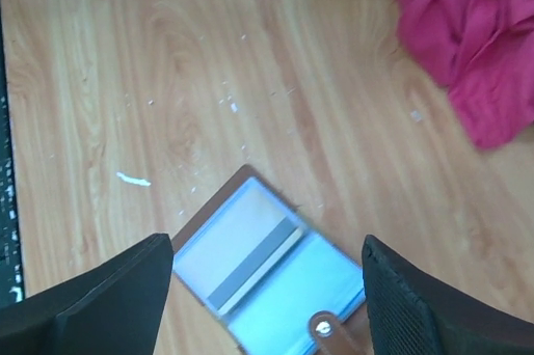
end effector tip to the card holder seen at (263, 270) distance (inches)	7.4
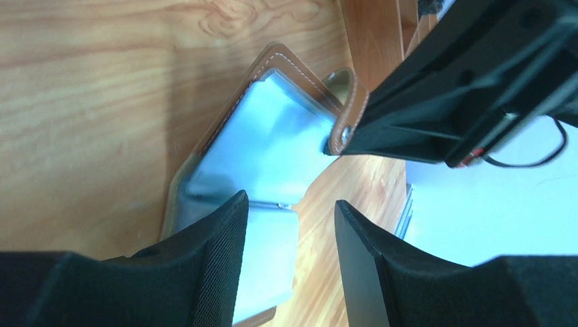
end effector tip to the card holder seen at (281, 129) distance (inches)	1.5
